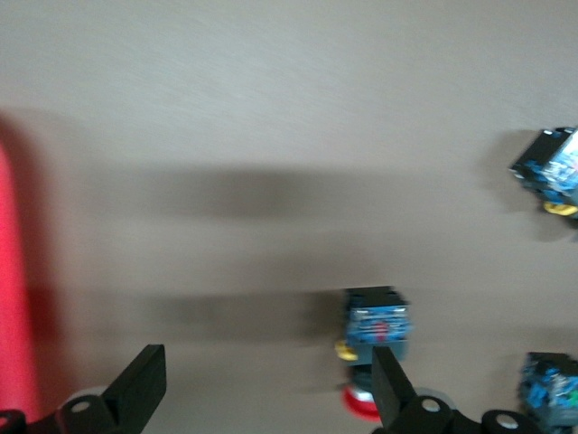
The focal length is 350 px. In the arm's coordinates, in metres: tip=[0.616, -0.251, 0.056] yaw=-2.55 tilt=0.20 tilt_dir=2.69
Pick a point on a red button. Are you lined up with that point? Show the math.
Red button: at (360, 405)
Going straight down, the gripper lands at: (265, 293)
Offset right in the picture ~ 0.056 m
Offset up in the picture ~ -0.068 m
Picture right, in the arm's axes = (cos(yaw), sin(yaw)) = (cos(-2.55), sin(-2.55)) = (-0.830, -0.558)
Picture up, in the arm's axes = (-sin(yaw), cos(yaw)) = (0.558, -0.830)
Move = offset right * picture right + offset up * picture up = 0.056 * (-0.830, -0.558) + (-0.068) * (0.558, -0.830) = (-0.084, 0.025) m
Target = tip + move = (0.616, -0.251) + (-0.084, 0.025) = (0.532, -0.226) m
Length of the move = sqrt((-0.084)**2 + 0.025**2) = 0.088 m
Lined up (within 0.02 m)? 0.088 >= 0.02, so no
